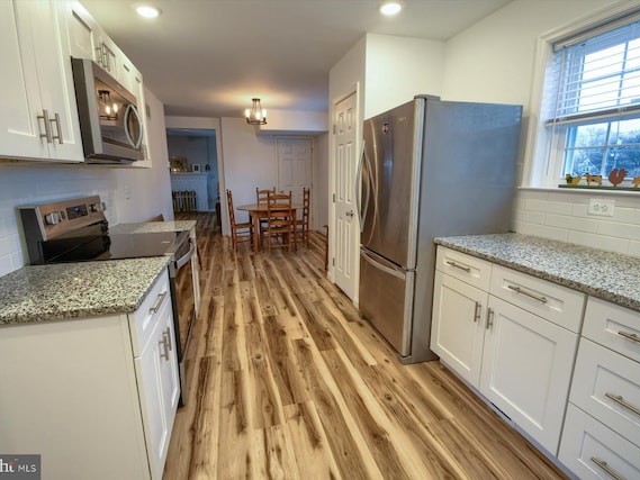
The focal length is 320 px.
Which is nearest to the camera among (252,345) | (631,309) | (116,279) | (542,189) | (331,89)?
(631,309)

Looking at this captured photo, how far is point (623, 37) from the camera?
154cm

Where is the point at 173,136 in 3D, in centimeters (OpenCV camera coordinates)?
(-451, -320, 980)

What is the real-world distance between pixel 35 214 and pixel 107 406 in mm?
953

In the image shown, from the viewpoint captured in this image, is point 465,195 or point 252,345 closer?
point 465,195

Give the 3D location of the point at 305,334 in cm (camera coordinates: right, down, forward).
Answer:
(-12, 75, 251)

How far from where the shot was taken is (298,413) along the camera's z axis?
1.69m

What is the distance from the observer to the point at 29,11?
1096mm

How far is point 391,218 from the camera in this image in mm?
2107

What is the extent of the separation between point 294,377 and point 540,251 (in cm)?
156

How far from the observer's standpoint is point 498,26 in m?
2.11

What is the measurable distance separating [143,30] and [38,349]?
7.92 ft

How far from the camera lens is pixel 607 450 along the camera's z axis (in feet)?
3.61

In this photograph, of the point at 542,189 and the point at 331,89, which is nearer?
the point at 542,189

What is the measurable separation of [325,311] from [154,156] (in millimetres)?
3207

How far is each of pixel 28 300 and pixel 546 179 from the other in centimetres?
260

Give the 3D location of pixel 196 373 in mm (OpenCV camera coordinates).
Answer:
(-787, 852, 2019)

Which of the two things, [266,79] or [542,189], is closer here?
[542,189]

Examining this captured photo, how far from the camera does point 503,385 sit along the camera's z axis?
1.54m

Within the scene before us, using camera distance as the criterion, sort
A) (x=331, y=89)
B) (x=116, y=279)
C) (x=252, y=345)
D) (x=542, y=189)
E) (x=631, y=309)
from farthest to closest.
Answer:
(x=331, y=89) > (x=252, y=345) > (x=542, y=189) > (x=116, y=279) > (x=631, y=309)

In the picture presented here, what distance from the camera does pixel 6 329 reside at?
96 cm

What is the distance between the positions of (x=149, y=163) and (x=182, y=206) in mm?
8269

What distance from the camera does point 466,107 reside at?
1830mm
